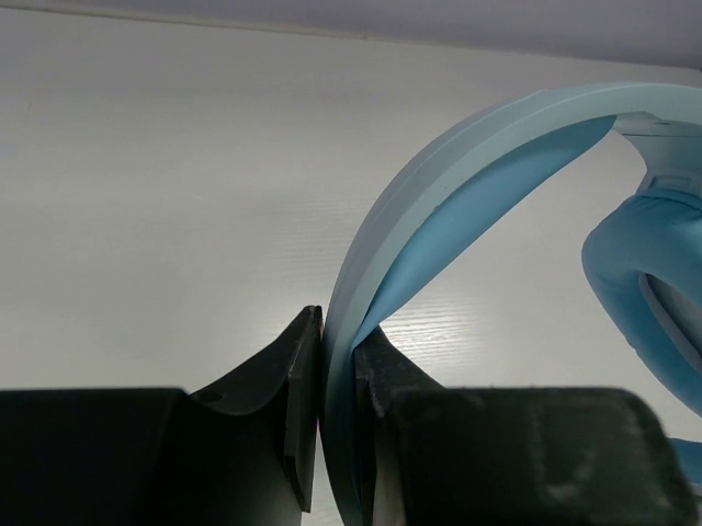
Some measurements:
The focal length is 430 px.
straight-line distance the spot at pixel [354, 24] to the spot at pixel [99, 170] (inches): 13.3
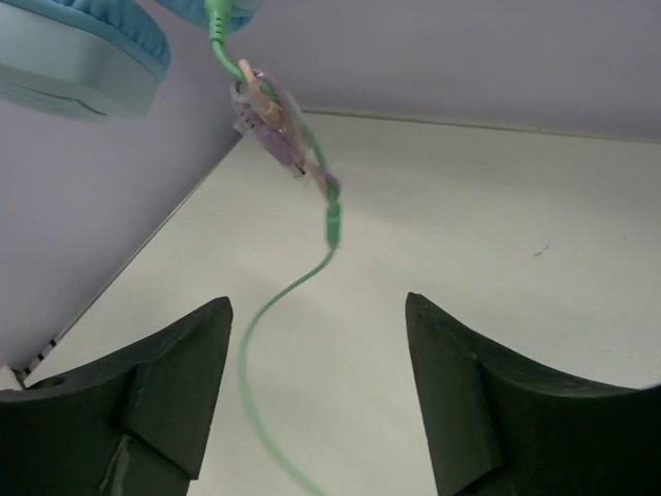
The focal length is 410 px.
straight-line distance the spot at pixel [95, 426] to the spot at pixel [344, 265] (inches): 19.4
